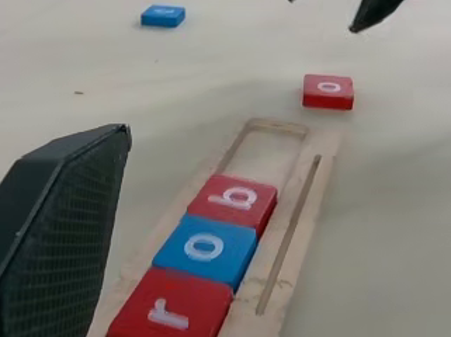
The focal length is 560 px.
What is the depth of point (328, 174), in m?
0.307
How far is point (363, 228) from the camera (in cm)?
27.4
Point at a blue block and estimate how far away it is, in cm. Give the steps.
Pixel: (214, 250)
Opposite edges: (168, 238), (249, 261)
Size in pixels = sqrt((249 - 168)**2 + (261 - 238)**2) = 84 px
True size ~ 3.6 cm
Distance = focal length * true size / size in pixels = 560 * 3.6 / 84 = 24.0 cm
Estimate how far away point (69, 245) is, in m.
0.074
